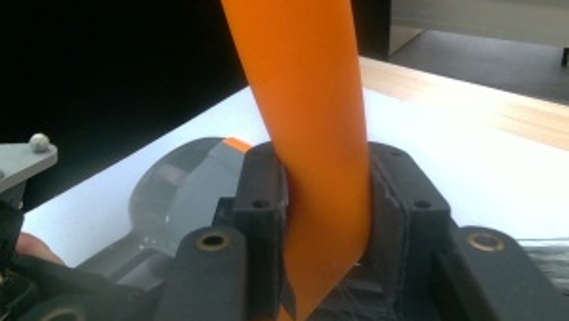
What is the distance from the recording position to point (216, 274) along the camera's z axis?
63mm

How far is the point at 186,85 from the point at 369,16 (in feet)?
2.11

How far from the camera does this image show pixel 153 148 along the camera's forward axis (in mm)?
482

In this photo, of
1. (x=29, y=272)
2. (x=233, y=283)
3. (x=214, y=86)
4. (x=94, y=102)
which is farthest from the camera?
(x=214, y=86)

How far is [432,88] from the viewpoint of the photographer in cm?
49.7

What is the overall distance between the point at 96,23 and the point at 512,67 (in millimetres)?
1571

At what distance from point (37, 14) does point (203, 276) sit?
26.12 inches

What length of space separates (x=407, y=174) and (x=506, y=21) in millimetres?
1536

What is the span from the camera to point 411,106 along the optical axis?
44.7 cm

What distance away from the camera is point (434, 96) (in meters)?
0.48

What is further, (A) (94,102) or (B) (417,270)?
(A) (94,102)

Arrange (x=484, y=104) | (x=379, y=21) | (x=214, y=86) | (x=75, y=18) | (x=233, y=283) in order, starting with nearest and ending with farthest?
(x=233, y=283) → (x=484, y=104) → (x=75, y=18) → (x=214, y=86) → (x=379, y=21)

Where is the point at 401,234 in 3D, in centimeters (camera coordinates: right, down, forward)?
(2.2, 1.4, 7.7)

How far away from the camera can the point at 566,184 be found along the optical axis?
0.32 meters

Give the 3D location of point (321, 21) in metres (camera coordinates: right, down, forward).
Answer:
(0.007, -0.027, 0.079)

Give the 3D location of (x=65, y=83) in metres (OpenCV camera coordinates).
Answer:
(-0.340, -0.121, 0.641)

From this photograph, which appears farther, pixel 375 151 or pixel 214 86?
pixel 214 86

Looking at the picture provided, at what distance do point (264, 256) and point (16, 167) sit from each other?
99 mm

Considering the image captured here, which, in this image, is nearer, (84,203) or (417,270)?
(417,270)

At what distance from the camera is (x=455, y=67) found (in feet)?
5.68

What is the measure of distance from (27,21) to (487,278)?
68.7cm

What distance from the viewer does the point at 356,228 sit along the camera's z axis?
9.4cm

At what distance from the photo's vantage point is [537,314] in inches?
2.11
